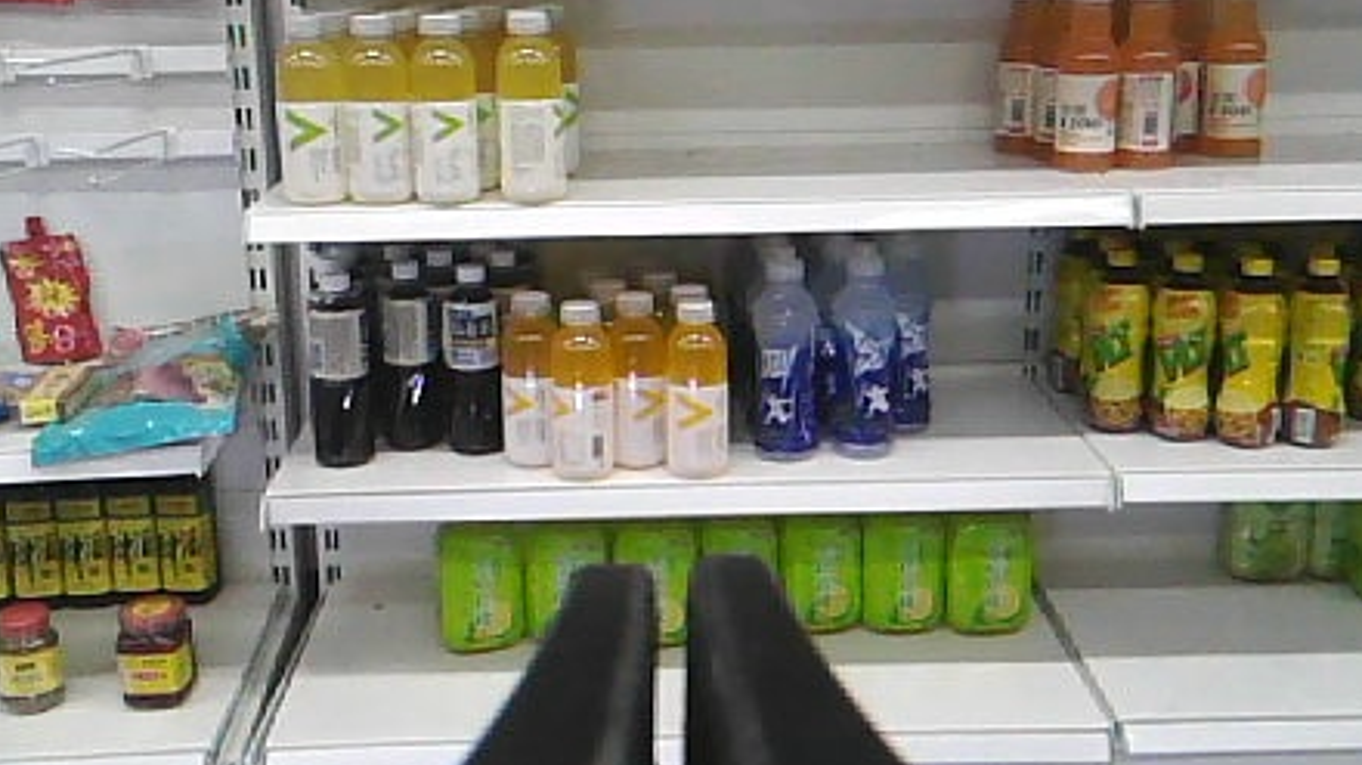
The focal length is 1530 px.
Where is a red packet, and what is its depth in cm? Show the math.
Position in the image: (47, 271)
Edge pixels: (13, 298), (88, 282)
Span in pixels = √((88 − 13)² + (298 − 282)²) = 77 px
Real span ≈ 8.6 cm
Depth = focal length × real span ÷ span in pixels = 1530 × 8.6 ÷ 77 = 170.9 cm
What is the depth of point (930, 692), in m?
1.671
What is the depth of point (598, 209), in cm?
151.0
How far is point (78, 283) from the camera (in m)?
1.824
